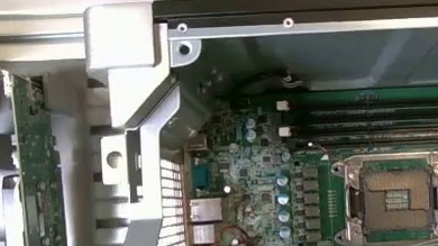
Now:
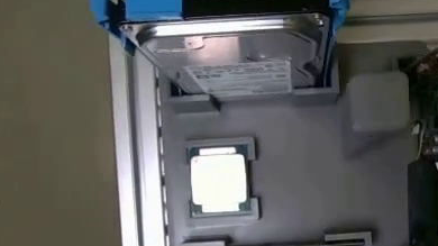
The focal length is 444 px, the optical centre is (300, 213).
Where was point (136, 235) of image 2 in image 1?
out of view
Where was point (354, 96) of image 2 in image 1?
out of view
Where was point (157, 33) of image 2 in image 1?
out of view
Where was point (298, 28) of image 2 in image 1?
out of view
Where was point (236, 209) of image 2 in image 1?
out of view
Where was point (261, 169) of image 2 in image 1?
out of view
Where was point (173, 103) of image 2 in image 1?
out of view
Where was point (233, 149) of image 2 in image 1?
out of view
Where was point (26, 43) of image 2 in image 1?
out of view
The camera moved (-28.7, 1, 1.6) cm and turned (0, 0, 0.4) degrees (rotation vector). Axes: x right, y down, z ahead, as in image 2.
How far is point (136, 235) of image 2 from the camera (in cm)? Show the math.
Match in image 1: out of view, so can't triangulate
Estimated depth ≈ 36.0 cm
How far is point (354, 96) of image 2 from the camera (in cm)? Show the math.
Match in image 1: out of view, so can't triangulate
Estimated depth ≈ 21.5 cm
